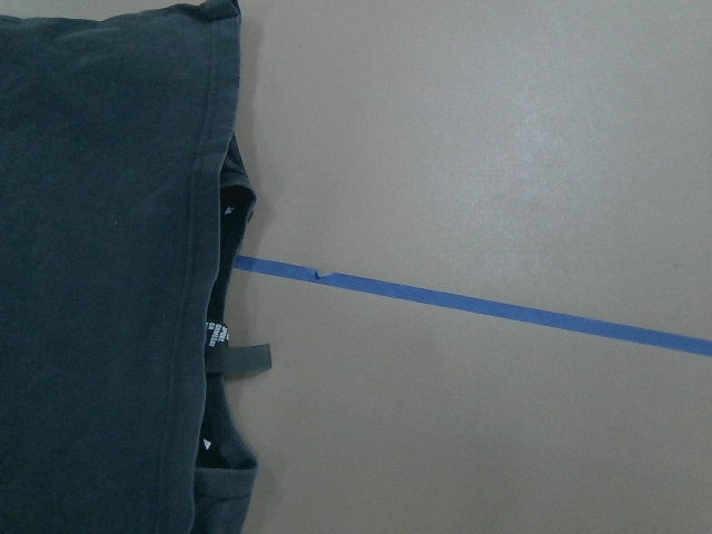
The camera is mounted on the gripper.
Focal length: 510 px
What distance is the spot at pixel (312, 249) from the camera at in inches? 13.8
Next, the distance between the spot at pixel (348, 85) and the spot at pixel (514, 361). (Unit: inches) 9.3
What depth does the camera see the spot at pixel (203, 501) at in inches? 11.7
